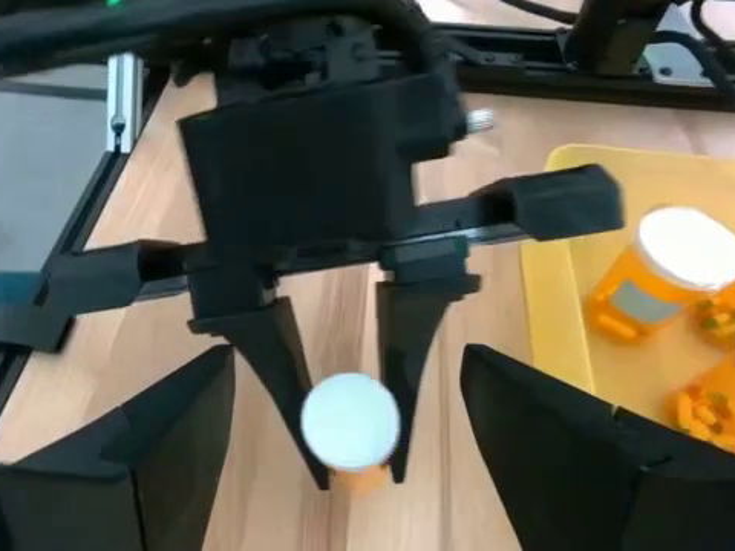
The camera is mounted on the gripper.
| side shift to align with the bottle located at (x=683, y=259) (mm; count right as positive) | 166 |
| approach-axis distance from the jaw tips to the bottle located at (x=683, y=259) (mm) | 119 |
